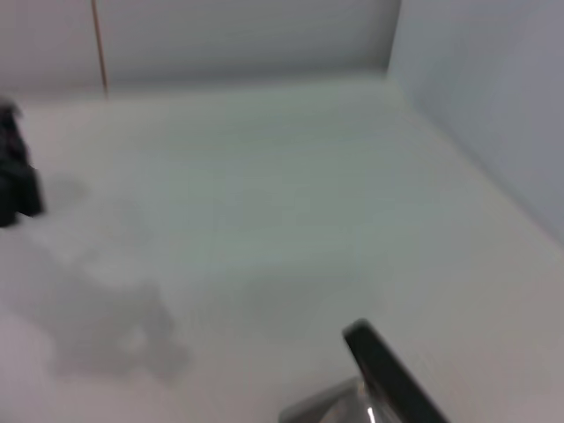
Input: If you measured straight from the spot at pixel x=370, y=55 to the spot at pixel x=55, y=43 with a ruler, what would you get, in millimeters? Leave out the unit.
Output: 379
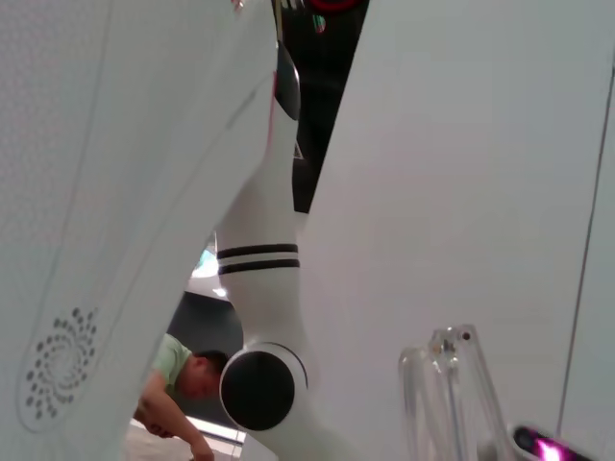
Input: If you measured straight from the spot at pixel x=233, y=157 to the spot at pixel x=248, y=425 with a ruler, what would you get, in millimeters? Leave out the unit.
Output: 197
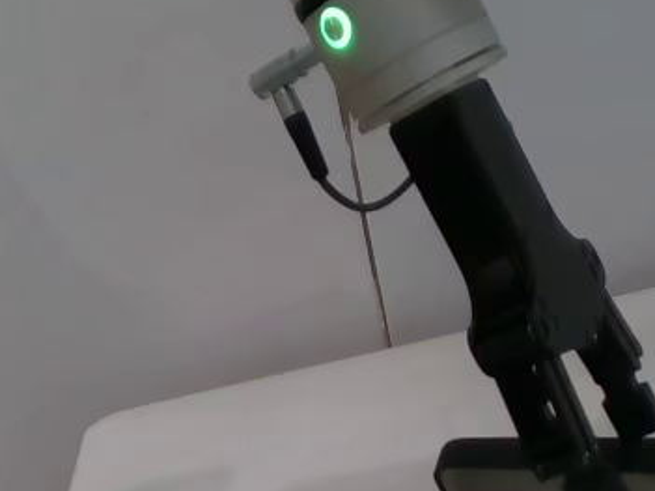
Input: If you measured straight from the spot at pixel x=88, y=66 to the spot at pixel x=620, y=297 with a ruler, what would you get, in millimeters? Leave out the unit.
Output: 397
